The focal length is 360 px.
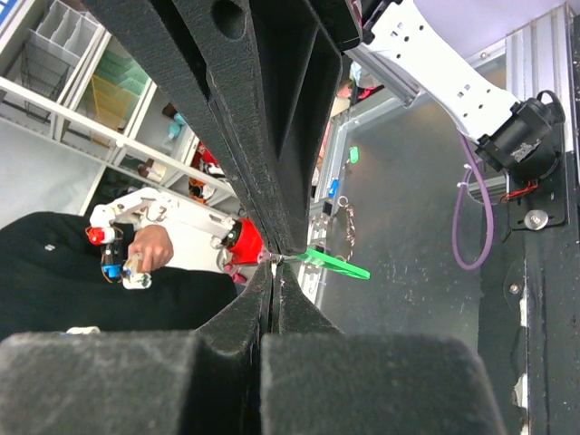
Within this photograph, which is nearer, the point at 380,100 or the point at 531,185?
the point at 531,185

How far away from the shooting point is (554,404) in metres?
0.41

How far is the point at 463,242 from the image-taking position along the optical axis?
1.880ft

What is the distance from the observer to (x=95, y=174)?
221.2cm

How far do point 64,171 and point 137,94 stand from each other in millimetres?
682

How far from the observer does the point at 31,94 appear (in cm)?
157.2

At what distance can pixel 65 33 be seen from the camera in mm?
1809

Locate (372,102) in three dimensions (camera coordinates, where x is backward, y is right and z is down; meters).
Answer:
(-0.926, 0.207, -0.304)

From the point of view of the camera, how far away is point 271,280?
11.5 cm

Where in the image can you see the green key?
(337,265)

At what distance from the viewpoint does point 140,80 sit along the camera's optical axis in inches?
77.03

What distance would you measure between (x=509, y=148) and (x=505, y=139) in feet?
0.04

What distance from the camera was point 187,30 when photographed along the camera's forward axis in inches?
3.83

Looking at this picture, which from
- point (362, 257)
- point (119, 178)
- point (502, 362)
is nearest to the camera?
point (502, 362)

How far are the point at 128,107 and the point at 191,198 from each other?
2.174 ft

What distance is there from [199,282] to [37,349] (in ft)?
4.01

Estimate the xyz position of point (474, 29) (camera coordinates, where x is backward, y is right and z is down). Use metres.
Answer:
(-0.658, 0.340, -0.355)

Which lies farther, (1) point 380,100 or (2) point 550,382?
(1) point 380,100
